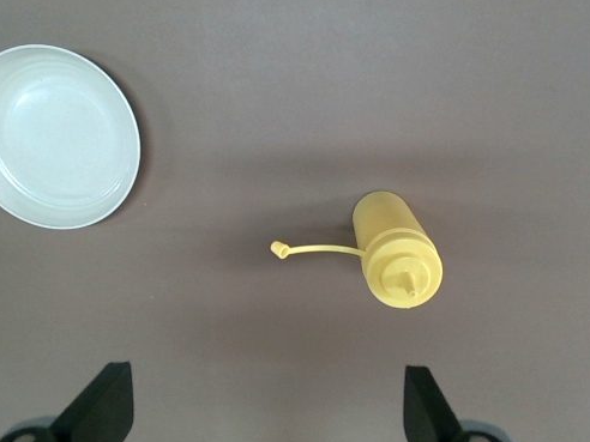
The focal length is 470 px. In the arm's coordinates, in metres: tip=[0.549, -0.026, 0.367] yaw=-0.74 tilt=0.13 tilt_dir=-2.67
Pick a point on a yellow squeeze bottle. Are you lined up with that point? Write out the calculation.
Yellow squeeze bottle: pixel (402, 266)
Going straight down, the gripper lands at: (303, 184)
Error right in the picture ~ 0.077 m
Error up in the picture ~ -0.023 m
Picture right, in the arm's axes = (cos(yaw), sin(yaw)) = (cos(-0.74), sin(-0.74)) = (0.738, -0.674)
Picture up, in the arm's axes = (-sin(yaw), cos(yaw)) = (0.674, 0.738)
Move = error right * picture right + error up * picture up = 0.077 * (0.738, -0.674) + (-0.023) * (0.674, 0.738) = (0.041, -0.069) m
New position = tip + move = (0.549, -0.026) + (0.041, -0.069) = (0.590, -0.095) m
Length of the move = sqrt(0.041**2 + (-0.069)**2) = 0.080 m
Lined up (within 0.02 m)? 0.080 >= 0.02, so no
